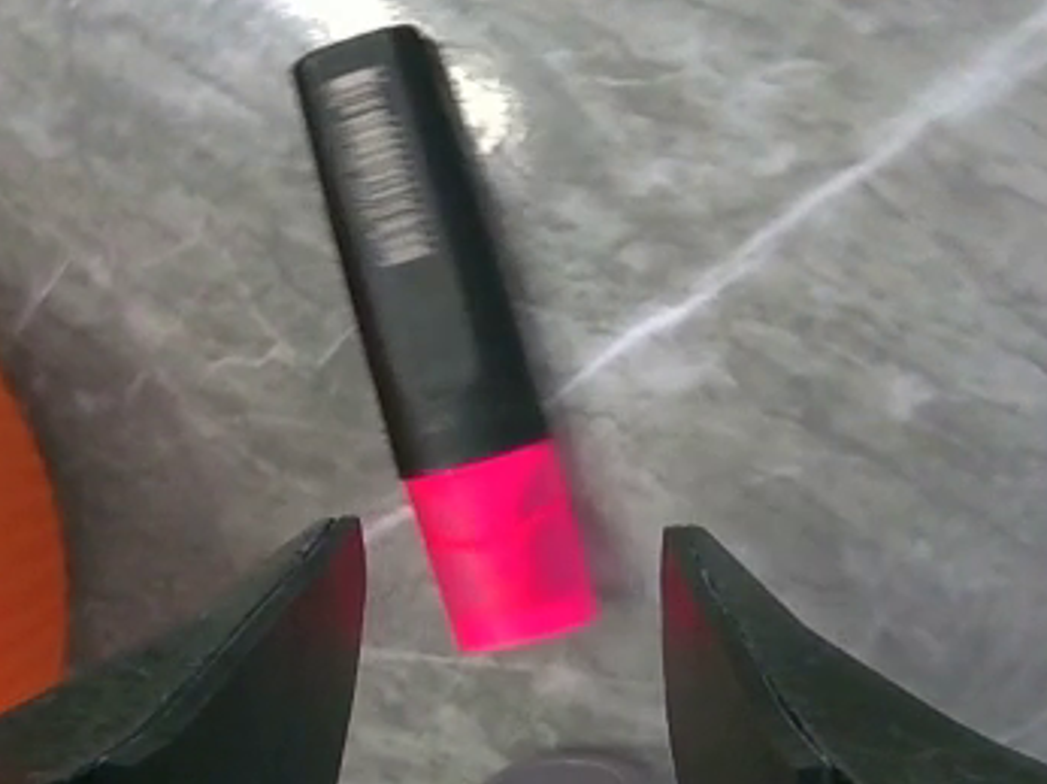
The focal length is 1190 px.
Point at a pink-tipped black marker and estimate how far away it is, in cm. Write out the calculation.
Location: (428, 334)
Edges: (349, 40), (541, 640)
Span in the image = √((541 − 349)² + (640 − 40)²) = 630 px
Real span ≈ 10.6 cm
Depth = focal length × real span / span in the image = 1190 × 10.6 / 630 = 20.0 cm
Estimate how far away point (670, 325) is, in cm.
20.7
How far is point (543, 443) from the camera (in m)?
0.20
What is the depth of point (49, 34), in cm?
21.5
